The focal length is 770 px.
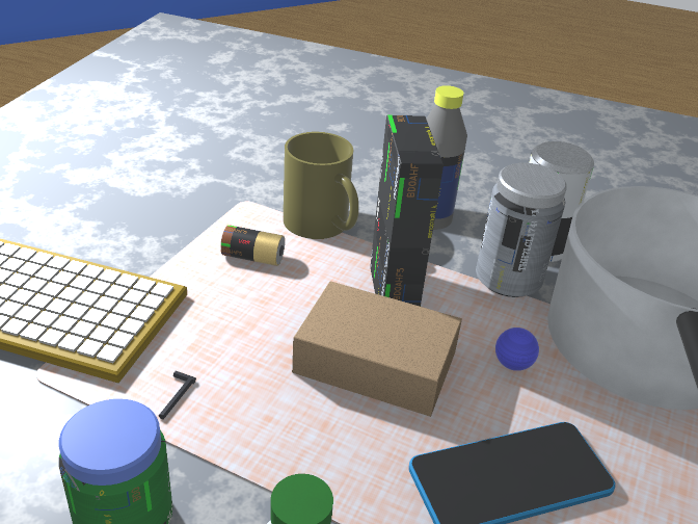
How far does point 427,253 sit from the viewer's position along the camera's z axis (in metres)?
0.709

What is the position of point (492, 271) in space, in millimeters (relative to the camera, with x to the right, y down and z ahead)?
(148, 10, 792)

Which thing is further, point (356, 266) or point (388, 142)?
point (356, 266)

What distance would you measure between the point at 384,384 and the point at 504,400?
4.41 inches

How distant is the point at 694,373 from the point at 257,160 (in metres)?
0.614

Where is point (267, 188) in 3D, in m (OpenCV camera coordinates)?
(-0.100, -0.090, 0.947)

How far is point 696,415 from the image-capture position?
0.688 m

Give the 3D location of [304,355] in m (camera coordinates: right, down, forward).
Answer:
(-0.039, 0.081, 0.676)

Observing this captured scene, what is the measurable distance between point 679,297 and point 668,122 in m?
0.466

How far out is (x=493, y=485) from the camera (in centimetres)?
60.2

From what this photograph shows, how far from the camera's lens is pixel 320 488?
0.374 metres

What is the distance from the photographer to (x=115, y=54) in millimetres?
1238

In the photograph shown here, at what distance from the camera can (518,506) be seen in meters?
0.587

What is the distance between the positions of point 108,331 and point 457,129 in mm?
415

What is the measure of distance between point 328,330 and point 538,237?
9.16 inches

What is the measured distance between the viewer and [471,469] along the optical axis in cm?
61.2

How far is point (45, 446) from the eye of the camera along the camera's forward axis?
2.018ft

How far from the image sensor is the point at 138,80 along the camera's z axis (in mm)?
1167

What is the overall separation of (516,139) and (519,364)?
0.491 metres
